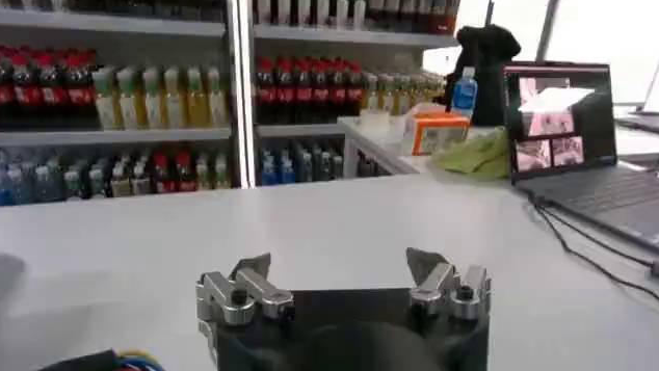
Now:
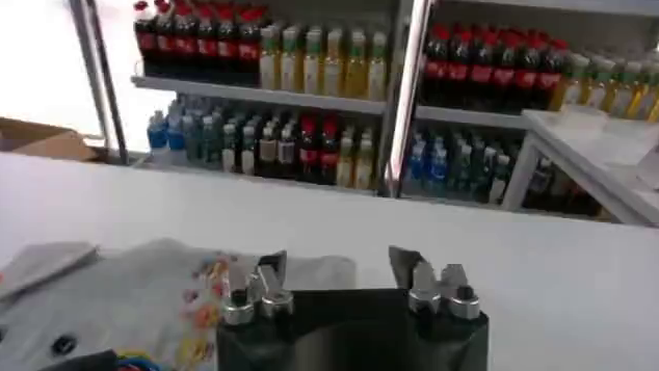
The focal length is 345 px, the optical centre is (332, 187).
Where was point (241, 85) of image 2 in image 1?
[77, 130]
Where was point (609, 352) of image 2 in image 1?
[364, 237]
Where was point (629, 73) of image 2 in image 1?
[404, 83]
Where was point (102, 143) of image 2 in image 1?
out of view
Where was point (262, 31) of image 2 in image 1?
[93, 75]
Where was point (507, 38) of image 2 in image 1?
[319, 65]
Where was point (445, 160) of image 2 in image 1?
[292, 169]
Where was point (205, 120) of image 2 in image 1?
[38, 170]
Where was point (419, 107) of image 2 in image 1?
[261, 128]
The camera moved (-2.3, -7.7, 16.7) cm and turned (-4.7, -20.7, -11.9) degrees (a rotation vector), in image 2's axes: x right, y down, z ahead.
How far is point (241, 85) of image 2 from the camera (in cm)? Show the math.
Match in image 1: (77, 130)
Lens distortion: small
Corrected for the turn = (77, 130) rotated by (4.7, 20.7, 11.9) degrees = (247, 79)
Parallax in x = 247 - 241 = 6 px, too small to triangulate
Depth ≈ 116.6 cm
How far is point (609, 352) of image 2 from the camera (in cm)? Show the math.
Match in image 1: (364, 237)
Lens distortion: small
Corrected for the turn = (364, 237) rotated by (4.7, 20.7, 11.9) degrees = (489, 232)
Parallax in x = 489 - 609 = -120 px
Pixels from centre = 489 - 332 = 157 px
Depth = (focal length * move right - pixels from centre * move ahead) / parallax = (345 * (-2.3) - 157 * 16.7) / (-120) = (-793.5 - 2621.9) / (-120) = -3415.4 / (-120) = 28.5 cm
